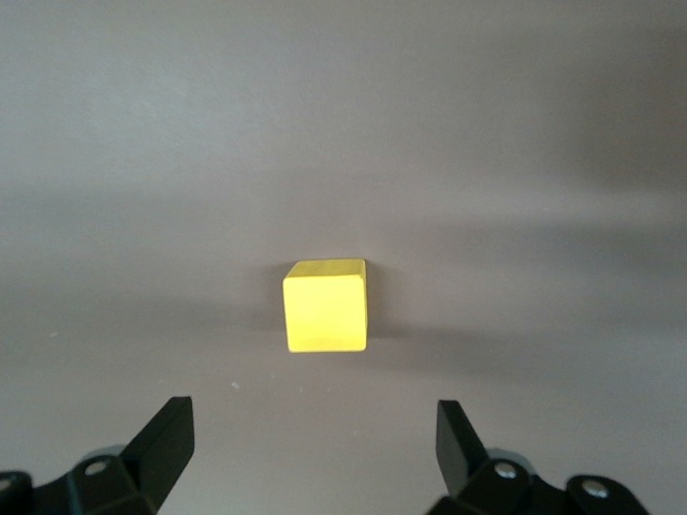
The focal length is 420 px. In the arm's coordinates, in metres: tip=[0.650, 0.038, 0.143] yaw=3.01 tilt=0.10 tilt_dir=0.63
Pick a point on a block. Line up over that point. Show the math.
Block: pixel (325, 305)
Spot straight below the gripper: (338, 326)
Error right in the image ≈ -0.008 m
Error up in the image ≈ 0.014 m
Image right, in the arm's axes = (cos(yaw), sin(yaw)) = (cos(3.01), sin(3.01)) = (-0.991, 0.131)
Image up, in the arm's axes = (-sin(yaw), cos(yaw)) = (-0.131, -0.991)
Move = error right × image right + error up × image up = -0.008 × (-0.991, 0.131) + 0.014 × (-0.131, -0.991) = (0.006, -0.015) m
Target = tip + move = (0.650, 0.038) + (0.006, -0.015) = (0.656, 0.023) m
Distance to move = √(0.006² + (-0.015)²) = 0.016 m
Lined up before moving (within 0.02 m)? 0.016 < 0.02, so yes
